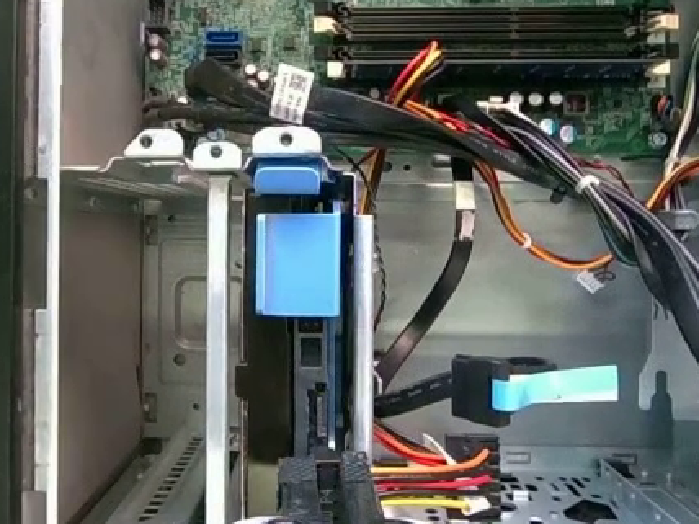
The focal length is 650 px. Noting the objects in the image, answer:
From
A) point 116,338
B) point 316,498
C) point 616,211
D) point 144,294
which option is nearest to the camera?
point 316,498

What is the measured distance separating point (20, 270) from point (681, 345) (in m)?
0.242

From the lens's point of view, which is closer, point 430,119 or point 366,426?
point 366,426

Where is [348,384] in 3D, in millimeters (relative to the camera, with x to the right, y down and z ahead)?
(-1, 33, 178)

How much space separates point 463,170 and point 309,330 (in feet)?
0.391

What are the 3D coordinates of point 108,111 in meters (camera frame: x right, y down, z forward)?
(-0.095, -0.059, 0.246)

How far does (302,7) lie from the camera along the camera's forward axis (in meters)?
0.299

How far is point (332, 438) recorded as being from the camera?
173mm

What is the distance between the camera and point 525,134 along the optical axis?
253mm

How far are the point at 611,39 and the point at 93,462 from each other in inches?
11.12

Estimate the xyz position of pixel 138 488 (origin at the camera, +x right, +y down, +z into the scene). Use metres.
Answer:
(-0.079, 0.085, 0.241)

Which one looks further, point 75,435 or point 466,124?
point 466,124

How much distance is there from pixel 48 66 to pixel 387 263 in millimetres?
201

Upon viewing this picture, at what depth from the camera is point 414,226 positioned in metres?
0.322

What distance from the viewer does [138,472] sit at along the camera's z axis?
276 millimetres

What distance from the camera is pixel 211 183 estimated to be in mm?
165

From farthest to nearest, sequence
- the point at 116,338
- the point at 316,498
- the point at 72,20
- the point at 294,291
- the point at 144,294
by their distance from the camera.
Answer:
the point at 144,294 → the point at 116,338 → the point at 72,20 → the point at 294,291 → the point at 316,498

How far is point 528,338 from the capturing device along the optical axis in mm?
327

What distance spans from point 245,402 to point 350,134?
0.111 meters

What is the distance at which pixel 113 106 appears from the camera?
253 millimetres

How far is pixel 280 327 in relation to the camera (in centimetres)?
16.9

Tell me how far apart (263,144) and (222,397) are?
0.216 ft

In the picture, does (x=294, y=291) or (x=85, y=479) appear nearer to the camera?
(x=294, y=291)
